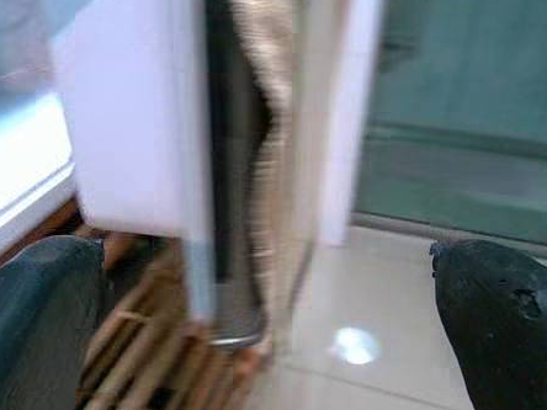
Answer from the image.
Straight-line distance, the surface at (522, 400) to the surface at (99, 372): fifty centimetres.
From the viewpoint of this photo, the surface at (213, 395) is eighty-five centimetres away.
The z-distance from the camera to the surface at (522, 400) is eight centimetres.
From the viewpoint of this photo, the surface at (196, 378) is seventy-four centimetres away.
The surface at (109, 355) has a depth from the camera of fifty-two centimetres.
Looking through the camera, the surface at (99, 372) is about fifty centimetres away.
